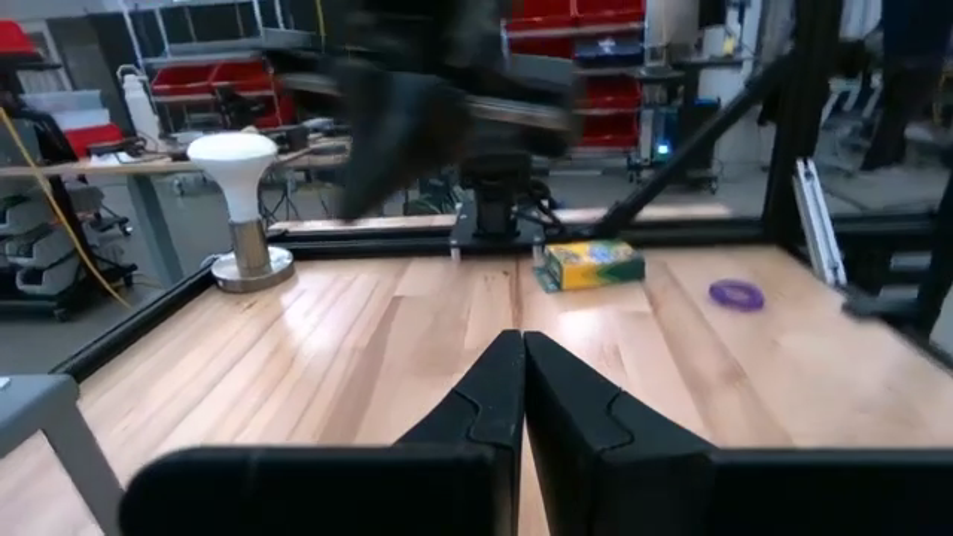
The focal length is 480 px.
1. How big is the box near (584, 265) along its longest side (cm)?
around 12.1 cm
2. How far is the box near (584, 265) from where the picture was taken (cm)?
around 53.1 cm
